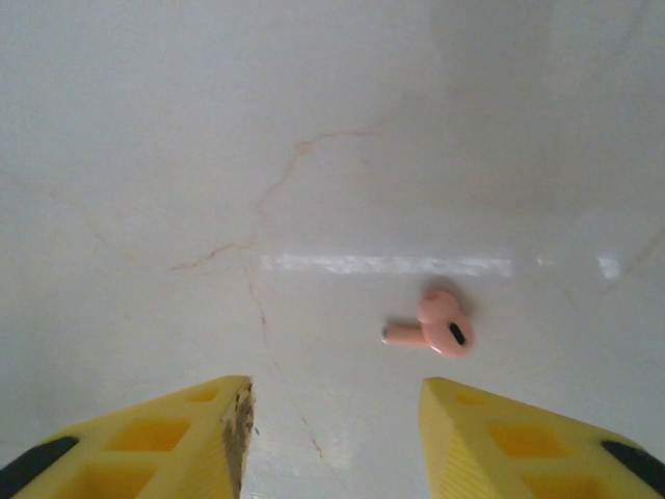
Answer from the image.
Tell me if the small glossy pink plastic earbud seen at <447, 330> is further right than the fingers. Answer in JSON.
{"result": true}

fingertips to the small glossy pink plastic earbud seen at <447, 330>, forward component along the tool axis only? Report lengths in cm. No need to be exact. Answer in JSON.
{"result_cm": 4}

